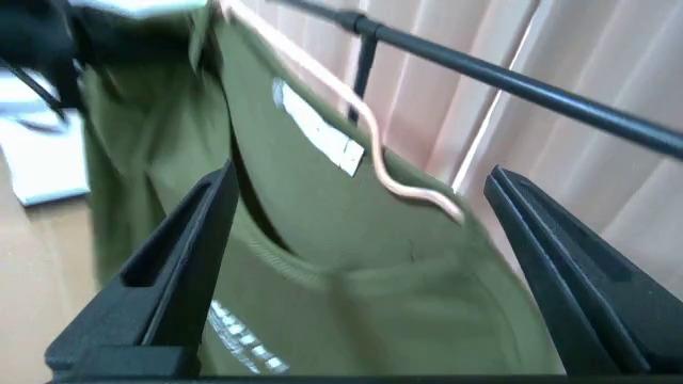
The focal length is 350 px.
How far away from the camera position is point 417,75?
0.710 meters

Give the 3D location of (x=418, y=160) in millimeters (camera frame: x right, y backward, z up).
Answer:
(176, -779, 75)

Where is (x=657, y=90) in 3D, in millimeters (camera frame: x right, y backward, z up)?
(430, -463, 141)

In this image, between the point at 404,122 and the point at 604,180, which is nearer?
the point at 604,180

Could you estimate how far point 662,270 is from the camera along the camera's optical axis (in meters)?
0.534

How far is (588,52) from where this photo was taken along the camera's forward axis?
50.4 centimetres

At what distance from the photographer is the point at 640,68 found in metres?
0.467

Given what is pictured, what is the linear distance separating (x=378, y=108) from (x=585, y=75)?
0.410m

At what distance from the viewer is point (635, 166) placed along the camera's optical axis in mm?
510

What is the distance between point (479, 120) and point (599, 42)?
0.209 meters

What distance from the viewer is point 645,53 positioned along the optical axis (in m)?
0.459

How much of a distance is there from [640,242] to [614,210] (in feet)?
0.201

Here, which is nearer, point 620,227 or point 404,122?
point 620,227

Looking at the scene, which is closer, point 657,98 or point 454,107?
point 657,98

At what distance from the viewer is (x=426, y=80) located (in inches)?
27.53

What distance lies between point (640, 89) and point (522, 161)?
0.638 feet

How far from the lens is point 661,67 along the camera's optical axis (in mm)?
453

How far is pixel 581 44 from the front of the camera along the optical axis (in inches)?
19.94

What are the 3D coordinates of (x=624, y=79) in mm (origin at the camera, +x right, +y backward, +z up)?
(402, -483, 162)

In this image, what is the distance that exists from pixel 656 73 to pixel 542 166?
0.648ft

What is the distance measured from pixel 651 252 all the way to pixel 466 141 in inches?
13.36
